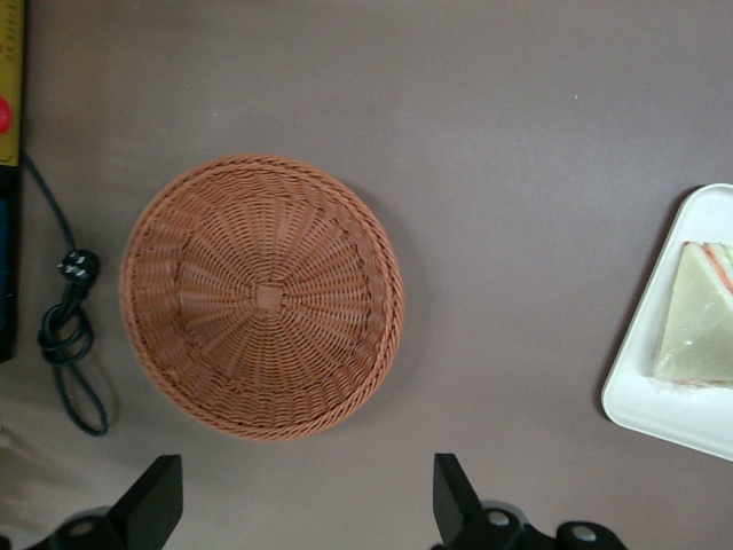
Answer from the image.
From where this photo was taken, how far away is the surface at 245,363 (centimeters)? 49.7 centimeters
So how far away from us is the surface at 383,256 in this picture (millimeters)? 421 millimeters
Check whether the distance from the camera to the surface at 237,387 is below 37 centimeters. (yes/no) No
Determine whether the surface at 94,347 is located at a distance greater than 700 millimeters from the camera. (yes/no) No
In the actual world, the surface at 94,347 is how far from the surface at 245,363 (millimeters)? 192 millimeters
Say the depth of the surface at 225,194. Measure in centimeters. 45.9 centimeters
